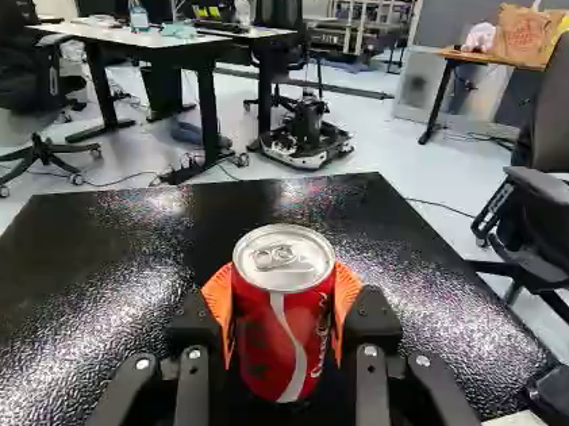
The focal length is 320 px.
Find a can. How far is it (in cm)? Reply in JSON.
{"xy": [284, 261], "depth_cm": 17.0}
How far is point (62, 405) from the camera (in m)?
0.197
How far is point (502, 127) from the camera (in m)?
2.915
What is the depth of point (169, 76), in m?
2.978
